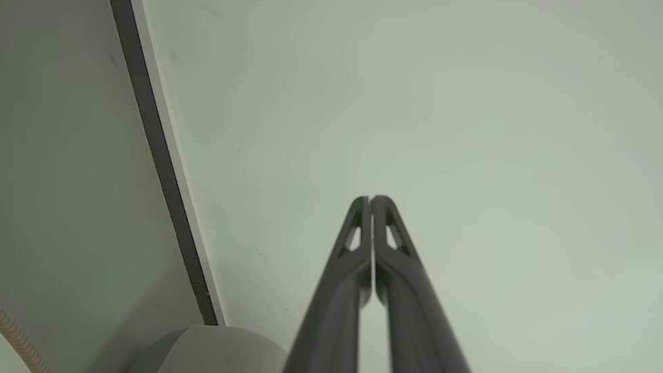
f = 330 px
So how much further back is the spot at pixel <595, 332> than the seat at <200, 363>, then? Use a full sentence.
The offset in depth of the spot at pixel <595, 332> relative to the seat at <200, 363> is 6.9 inches.

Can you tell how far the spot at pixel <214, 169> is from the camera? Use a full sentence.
The range from the camera to the spot at pixel <214, 169> is 30.3 inches.

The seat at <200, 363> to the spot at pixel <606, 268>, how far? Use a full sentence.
Between the seat at <200, 363> and the spot at pixel <606, 268>, the distance is 37.4 inches.

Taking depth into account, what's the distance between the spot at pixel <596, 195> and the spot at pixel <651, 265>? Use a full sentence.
Measured in 3D, the distance from the spot at pixel <596, 195> to the spot at pixel <651, 265> is 10.8 inches.

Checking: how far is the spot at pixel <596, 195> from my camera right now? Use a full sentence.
The camera depth at the spot at pixel <596, 195> is 26.6 inches.

